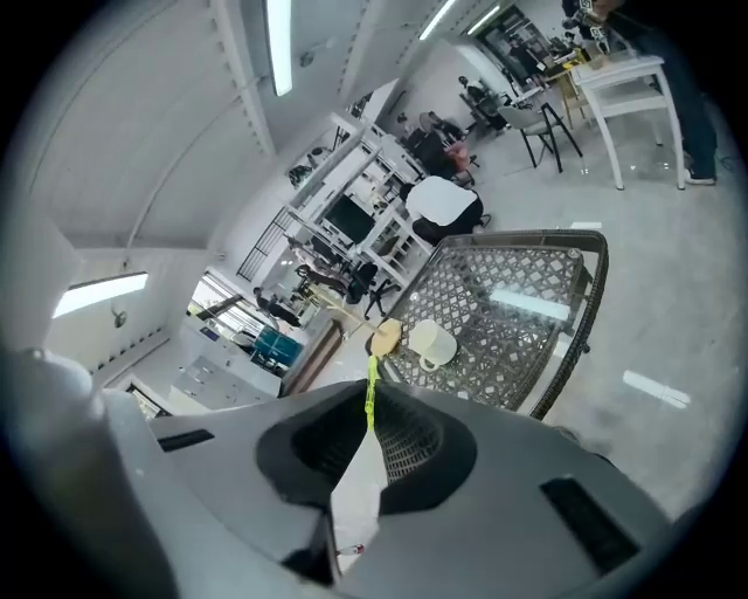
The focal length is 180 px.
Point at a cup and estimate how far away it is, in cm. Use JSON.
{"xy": [429, 339], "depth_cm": 36.0}
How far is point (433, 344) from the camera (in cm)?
35.1
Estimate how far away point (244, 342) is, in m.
3.593
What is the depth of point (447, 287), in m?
0.560
